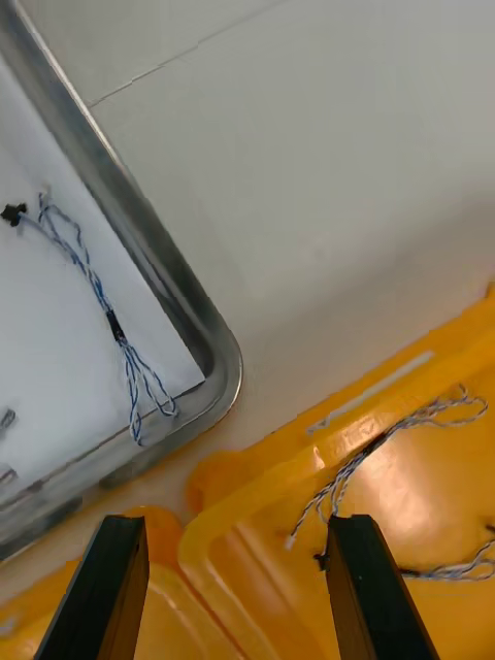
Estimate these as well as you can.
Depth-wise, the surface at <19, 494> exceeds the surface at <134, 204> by 43 millimeters.
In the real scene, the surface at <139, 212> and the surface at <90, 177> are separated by 42 millimeters, point to point.
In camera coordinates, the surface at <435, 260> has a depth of 274 millimeters.
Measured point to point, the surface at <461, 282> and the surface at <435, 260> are 26 millimeters apart.
